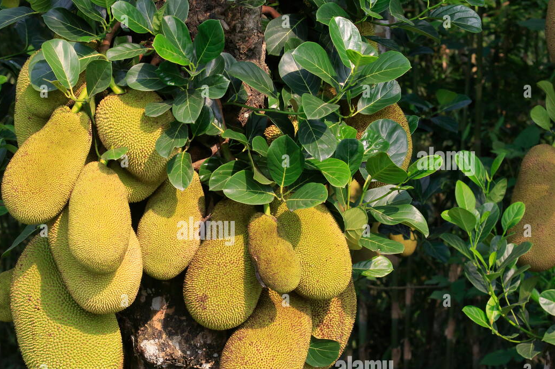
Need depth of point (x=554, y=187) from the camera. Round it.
approximately 3.3 metres
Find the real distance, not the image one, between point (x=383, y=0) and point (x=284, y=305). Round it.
approximately 0.7 metres
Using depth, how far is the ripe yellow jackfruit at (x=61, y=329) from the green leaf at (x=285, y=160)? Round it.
approximately 0.6 metres
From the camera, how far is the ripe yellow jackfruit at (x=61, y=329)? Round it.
approximately 2.3 metres
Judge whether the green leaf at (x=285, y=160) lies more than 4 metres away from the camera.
no
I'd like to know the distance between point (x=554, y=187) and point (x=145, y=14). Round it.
approximately 1.7 metres
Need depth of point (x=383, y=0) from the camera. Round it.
approximately 2.4 metres
